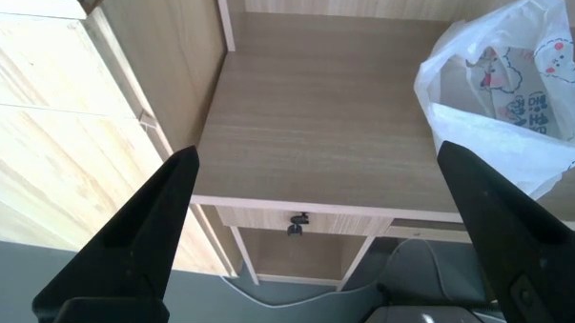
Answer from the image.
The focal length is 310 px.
**How far from the camera would you say the bag located at (517, 95) is?
A: 204 millimetres
B: 918 millimetres
C: 556 millimetres
D: 337 millimetres**
C

**How far from the camera would you say the spot at pixel (524, 281) is?
A: 81 millimetres
B: 41 millimetres**
A

**How far from the camera would you say the spot at pixel (564, 189) is?
A: 281 millimetres
B: 170 millimetres
C: 463 millimetres
D: 763 millimetres**
C

**How far from the camera would you say the spot at pixel (180, 37) is?
A: 454 millimetres
B: 211 millimetres
C: 975 millimetres**
A

